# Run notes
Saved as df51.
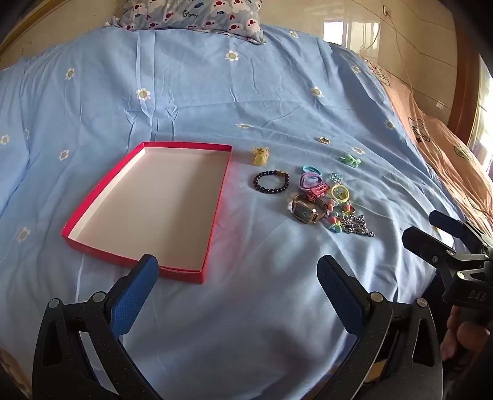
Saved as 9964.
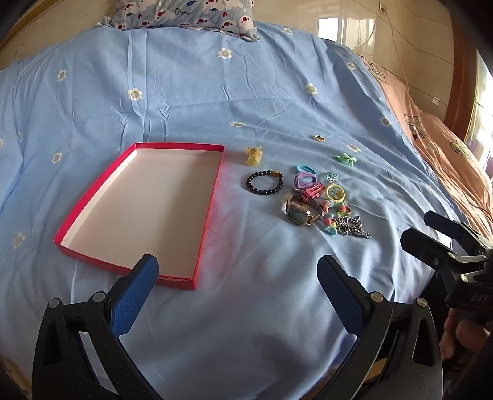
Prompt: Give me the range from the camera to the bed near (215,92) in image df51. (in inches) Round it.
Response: 21 in

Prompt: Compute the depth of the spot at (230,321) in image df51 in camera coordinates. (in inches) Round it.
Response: 6 in

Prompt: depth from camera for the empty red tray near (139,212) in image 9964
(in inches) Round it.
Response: 10 in

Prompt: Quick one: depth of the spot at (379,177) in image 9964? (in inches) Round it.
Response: 14 in

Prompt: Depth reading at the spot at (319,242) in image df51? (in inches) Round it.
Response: 9 in

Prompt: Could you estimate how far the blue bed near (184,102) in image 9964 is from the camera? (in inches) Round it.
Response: 20 in

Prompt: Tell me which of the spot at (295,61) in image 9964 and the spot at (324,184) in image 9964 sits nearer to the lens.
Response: the spot at (324,184) in image 9964

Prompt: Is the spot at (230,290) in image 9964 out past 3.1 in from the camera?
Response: yes

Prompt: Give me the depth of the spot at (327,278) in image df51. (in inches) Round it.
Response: 4 in

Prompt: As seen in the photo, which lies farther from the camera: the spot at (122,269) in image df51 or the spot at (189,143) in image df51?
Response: the spot at (189,143) in image df51

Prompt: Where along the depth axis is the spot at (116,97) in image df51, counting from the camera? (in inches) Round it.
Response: 17 in

